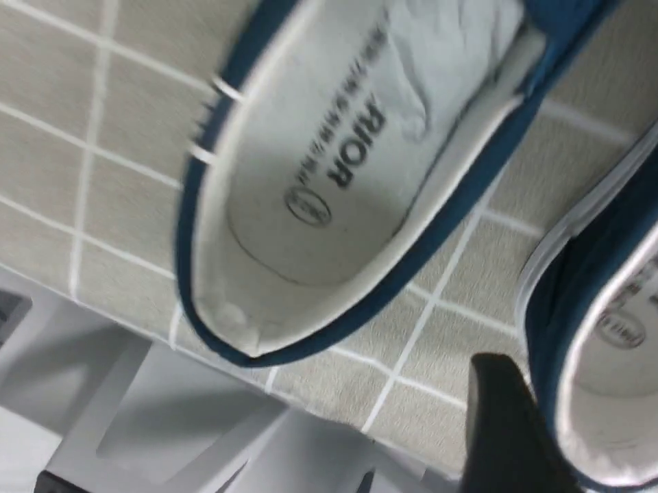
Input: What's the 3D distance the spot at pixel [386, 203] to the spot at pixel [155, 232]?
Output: 3.9 inches
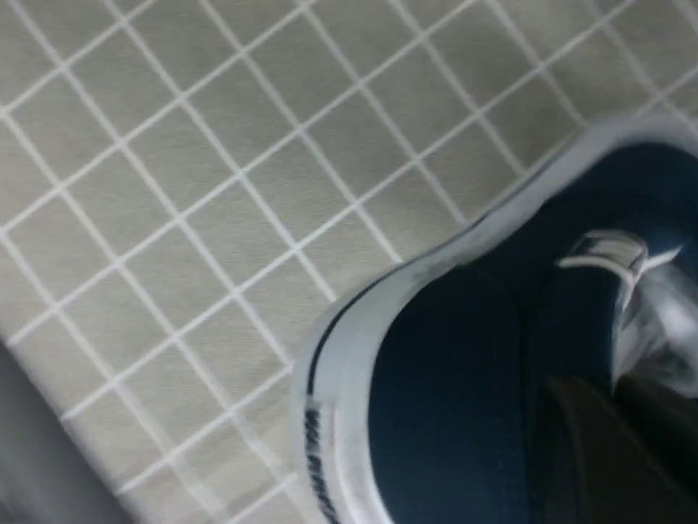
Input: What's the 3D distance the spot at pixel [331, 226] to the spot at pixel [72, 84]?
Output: 6.0 inches
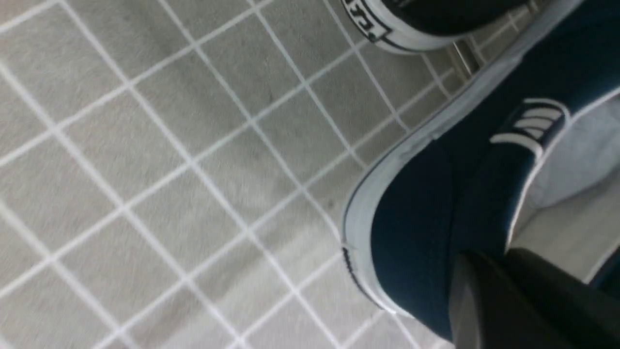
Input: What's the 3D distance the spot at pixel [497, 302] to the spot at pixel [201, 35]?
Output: 7.7 inches
